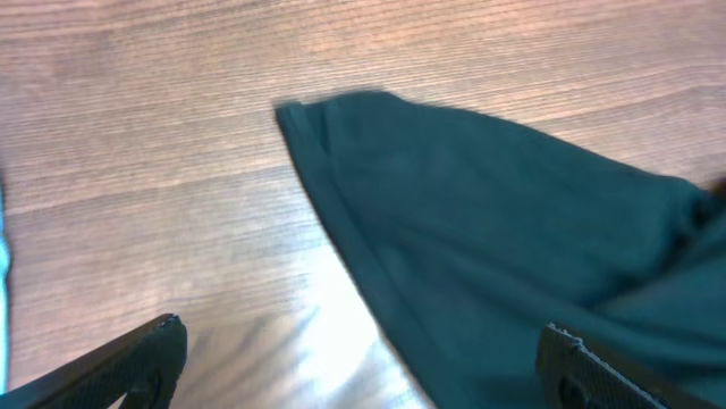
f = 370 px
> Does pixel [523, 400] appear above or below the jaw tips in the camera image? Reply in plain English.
Pixel [523, 400] appears below the jaw tips in the camera image.
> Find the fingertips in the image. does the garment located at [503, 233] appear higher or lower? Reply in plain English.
In the image, the garment located at [503, 233] appears higher than the fingertips.
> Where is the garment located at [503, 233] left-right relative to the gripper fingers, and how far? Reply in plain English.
The side-to-side move that centers the gripper on the garment located at [503, 233] is 3.6 inches right.
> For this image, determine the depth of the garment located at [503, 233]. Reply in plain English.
The camera is separated from the garment located at [503, 233] by 9.5 inches.
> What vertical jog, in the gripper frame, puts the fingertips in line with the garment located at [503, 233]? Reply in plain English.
The TCP, moving up or down in the gripper frame to center on the garment located at [503, 233], needs to go 2.0 inches down.
